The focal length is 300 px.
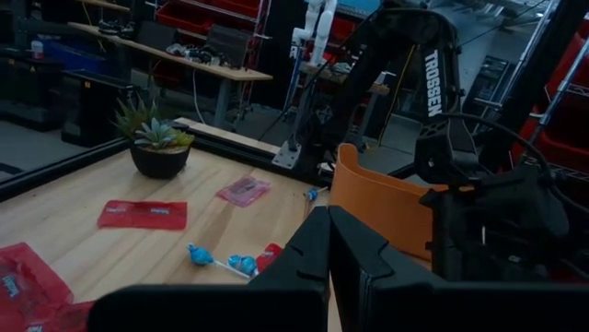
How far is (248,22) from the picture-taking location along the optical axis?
122.44 inches

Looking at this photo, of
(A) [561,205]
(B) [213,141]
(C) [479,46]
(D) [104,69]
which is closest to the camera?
(A) [561,205]

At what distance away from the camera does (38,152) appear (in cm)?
195.3

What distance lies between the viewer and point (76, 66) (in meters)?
2.462

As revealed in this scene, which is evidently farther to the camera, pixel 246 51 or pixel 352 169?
pixel 246 51

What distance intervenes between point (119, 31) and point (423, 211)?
3.103m

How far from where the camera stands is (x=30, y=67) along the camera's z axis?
6.798 ft

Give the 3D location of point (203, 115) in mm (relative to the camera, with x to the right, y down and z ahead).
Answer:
(-965, -549, 3104)

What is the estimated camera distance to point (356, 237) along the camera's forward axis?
7.8 centimetres

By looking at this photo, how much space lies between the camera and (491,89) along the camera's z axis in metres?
4.027

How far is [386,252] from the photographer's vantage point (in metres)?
0.070

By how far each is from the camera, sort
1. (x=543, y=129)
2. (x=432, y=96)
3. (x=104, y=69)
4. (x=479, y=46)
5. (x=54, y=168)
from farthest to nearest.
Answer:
(x=479, y=46) → (x=104, y=69) → (x=543, y=129) → (x=54, y=168) → (x=432, y=96)

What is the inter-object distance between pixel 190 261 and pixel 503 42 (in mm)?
4882

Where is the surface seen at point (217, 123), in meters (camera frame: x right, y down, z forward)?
(-0.754, -0.434, 2.855)

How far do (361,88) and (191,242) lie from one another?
400 mm

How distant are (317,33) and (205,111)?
1457 millimetres

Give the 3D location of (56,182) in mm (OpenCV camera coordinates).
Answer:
(-367, 21, 451)

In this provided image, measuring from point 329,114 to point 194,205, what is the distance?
1.056ft

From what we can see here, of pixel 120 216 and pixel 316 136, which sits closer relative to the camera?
pixel 120 216

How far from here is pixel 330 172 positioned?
69.8 centimetres

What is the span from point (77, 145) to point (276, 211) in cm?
229.9

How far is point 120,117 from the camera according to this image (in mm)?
514

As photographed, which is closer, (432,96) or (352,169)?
(432,96)
